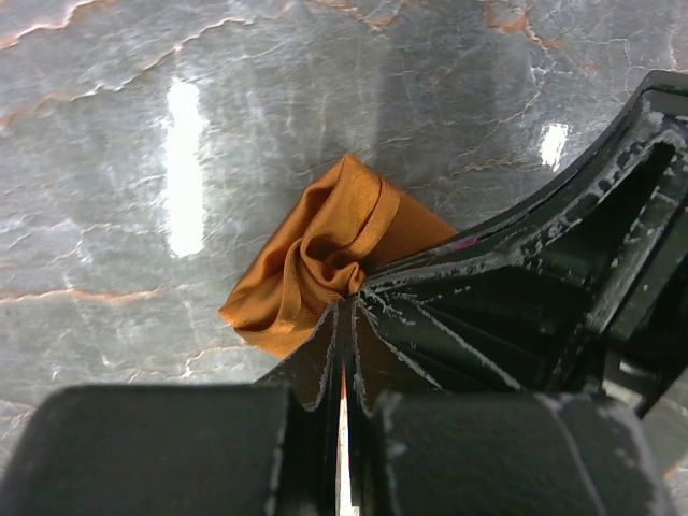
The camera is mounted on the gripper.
From the wrist camera view, how far is the cloth located at <352, 225> from the fingertips, in centimetres? roughly 3.1 cm
